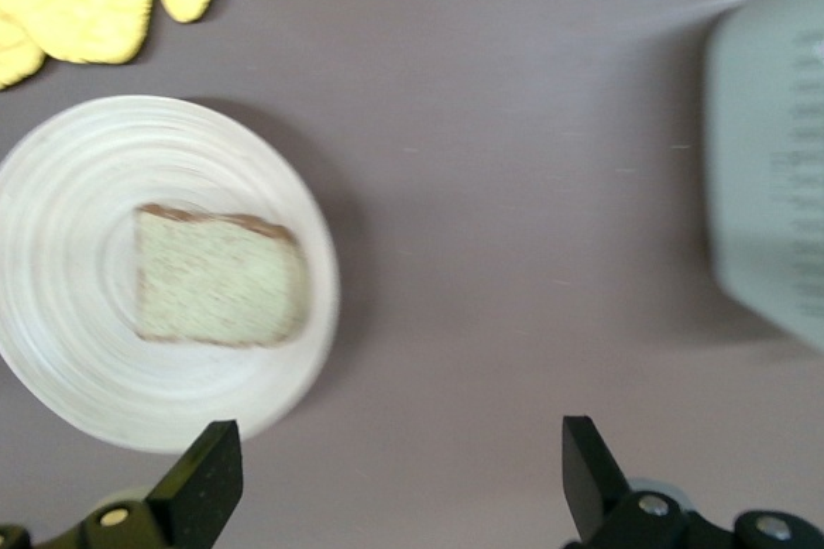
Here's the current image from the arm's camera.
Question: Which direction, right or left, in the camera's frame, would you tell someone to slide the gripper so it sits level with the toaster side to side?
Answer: right

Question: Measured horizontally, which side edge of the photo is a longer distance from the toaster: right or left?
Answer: left

